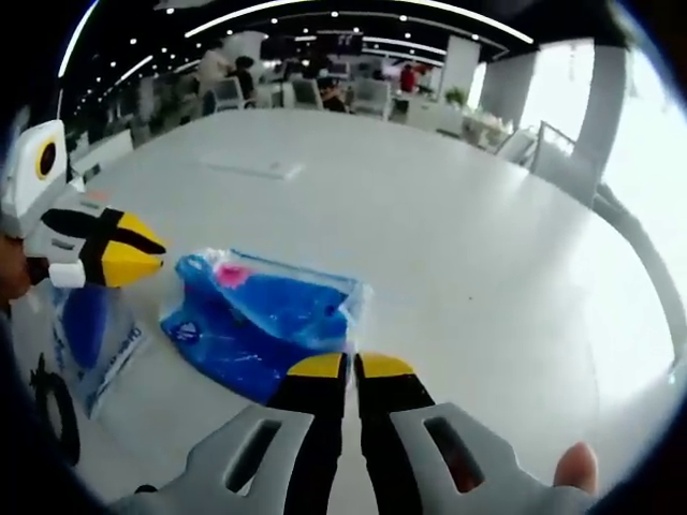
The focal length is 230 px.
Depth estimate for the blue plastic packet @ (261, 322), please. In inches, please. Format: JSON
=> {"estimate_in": 4.9}
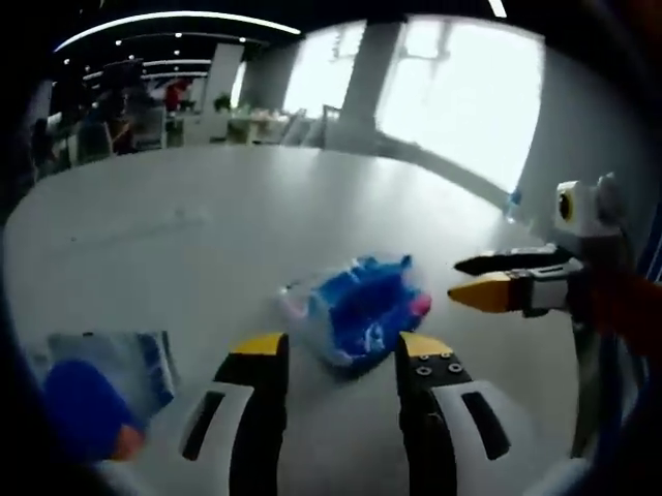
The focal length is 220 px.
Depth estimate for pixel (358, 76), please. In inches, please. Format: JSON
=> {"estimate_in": 90.5}
